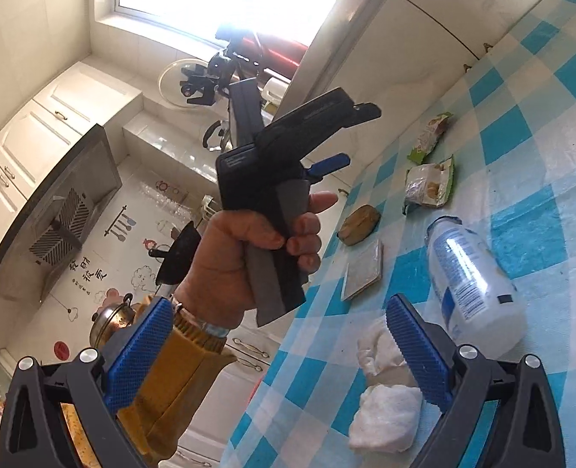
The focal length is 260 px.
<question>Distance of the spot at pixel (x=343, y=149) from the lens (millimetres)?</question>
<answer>516</answer>
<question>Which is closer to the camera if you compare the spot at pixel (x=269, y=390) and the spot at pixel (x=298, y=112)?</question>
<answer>spot at pixel (x=298, y=112)</answer>
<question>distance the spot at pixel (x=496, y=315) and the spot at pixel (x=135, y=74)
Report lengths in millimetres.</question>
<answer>1721</answer>
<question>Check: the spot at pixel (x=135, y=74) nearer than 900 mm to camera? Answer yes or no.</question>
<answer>No</answer>
